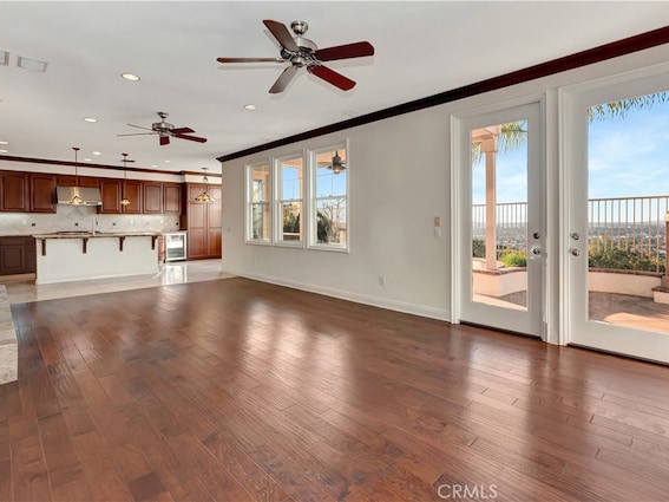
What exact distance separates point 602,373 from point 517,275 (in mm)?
1248

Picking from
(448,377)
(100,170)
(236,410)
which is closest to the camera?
(236,410)

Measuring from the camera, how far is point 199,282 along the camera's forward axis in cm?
713

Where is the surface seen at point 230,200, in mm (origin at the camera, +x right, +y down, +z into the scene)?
(-2336, -1140, 8192)

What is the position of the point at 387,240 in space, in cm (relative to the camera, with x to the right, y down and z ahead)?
(72, -14, 499)

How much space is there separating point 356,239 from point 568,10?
11.4ft

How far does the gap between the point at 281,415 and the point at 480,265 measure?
2.86m

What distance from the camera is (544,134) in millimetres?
3557

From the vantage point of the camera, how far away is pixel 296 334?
3886mm

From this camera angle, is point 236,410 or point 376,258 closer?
point 236,410

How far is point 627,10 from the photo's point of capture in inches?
103

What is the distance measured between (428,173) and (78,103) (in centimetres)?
448

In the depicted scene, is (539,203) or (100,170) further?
(100,170)

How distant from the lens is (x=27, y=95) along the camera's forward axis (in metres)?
4.26

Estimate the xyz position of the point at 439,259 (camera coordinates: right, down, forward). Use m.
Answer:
(1.26, 0.10, 4.42)

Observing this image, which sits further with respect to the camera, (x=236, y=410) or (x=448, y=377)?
(x=448, y=377)

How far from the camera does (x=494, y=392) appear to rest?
2.54 m

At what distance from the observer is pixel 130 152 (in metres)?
7.89

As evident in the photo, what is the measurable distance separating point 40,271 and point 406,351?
7071 millimetres

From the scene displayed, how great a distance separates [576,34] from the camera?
9.69ft

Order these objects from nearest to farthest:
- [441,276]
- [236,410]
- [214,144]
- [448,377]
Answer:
[236,410]
[448,377]
[441,276]
[214,144]

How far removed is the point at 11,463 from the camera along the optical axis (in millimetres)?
1757

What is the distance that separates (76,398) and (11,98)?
13.3 feet
